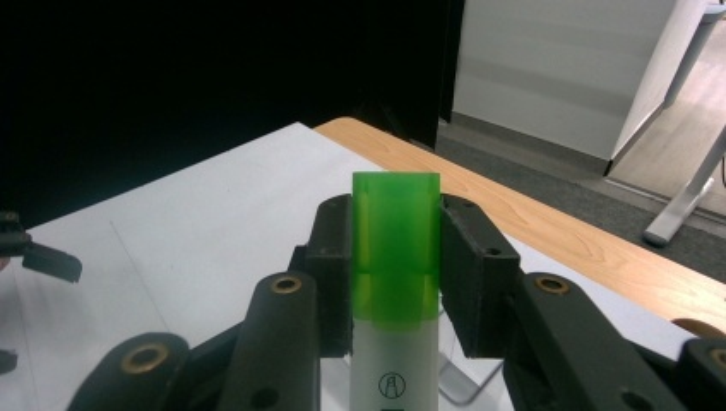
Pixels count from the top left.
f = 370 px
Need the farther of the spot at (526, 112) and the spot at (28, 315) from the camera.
spot at (526, 112)
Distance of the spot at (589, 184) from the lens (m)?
1.552
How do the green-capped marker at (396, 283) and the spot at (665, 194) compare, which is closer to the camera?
green-capped marker at (396, 283)
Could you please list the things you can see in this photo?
I can see black gripper fingers, a white cylindrical object with a translucent green top, a table with a wooden edge and a white covering, a grey carpet and a pale wall.
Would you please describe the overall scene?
A table with a light wood edge is mostly covered by a white sheet, and black gripper fingers reach over it from the bottom of the view. Behind the table are a very dark area on the left and a pale wall with grey carpet on the right. Part of another gripper-like black object shows at the left edge.
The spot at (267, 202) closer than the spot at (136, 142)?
Yes.
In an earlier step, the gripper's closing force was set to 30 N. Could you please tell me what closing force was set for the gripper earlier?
It was 30 N.
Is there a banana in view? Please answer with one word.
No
